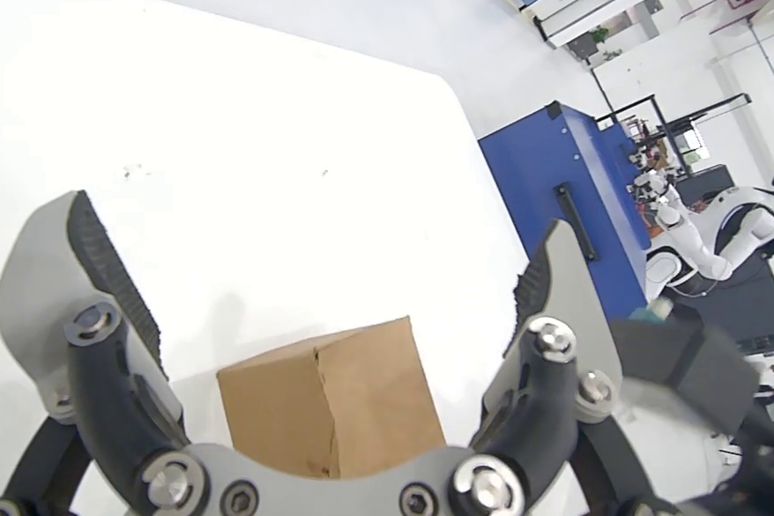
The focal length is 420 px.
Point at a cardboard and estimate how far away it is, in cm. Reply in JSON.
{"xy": [344, 403], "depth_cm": 19.2}
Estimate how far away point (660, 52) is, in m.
5.41
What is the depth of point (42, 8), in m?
0.24
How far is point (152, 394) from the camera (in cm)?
7.3
